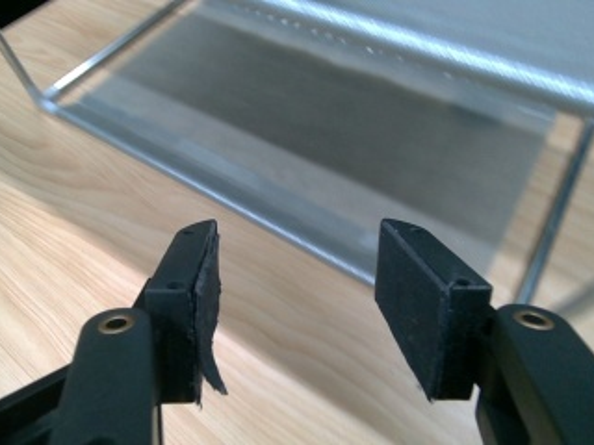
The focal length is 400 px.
[request] Need to know the nearer one: the spot at (262,169) or the spot at (271,343).
A: the spot at (262,169)
B: the spot at (271,343)
[reply] B
[request] From this vantage point, how far off is the spot at (450,149)?
A: 3.6 inches
B: 29.1 inches
C: 14.5 inches
D: 7.2 inches
[reply] C
[request] How far back from the lens is the spot at (466,197)?
A: 13.4 inches
B: 8.9 inches
[reply] A
[request] Say the depth of the spot at (327,86).
A: 16.4 inches
B: 3.8 inches
C: 34.0 inches
D: 7.9 inches
[reply] A
[request] Estimate depth: the spot at (336,54).
A: 17.4 inches
B: 9.0 inches
[reply] A
[request] How far is it from the spot at (32,178) over to the spot at (262,169)?
A: 8.5 inches
B: 5.1 inches
[reply] A
[request] What depth does the camera see the spot at (32,178) at?
A: 20.3 inches
B: 14.0 inches
[reply] B
